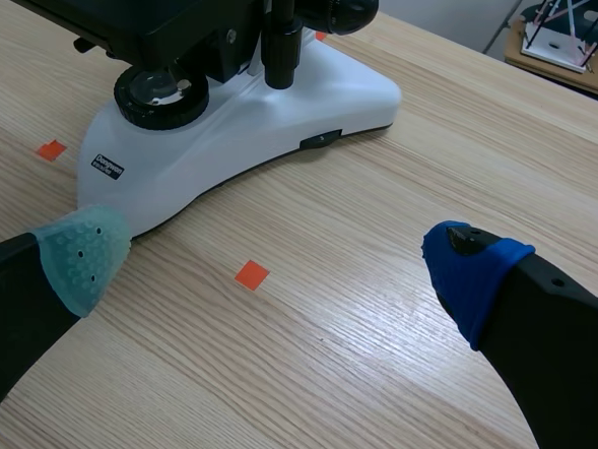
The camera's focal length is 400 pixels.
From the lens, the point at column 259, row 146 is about 0.321 metres away.
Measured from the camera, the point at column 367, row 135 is 0.390 metres away.
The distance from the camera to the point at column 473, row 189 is 0.367 metres.
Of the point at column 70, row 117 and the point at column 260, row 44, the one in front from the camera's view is the point at column 260, row 44.
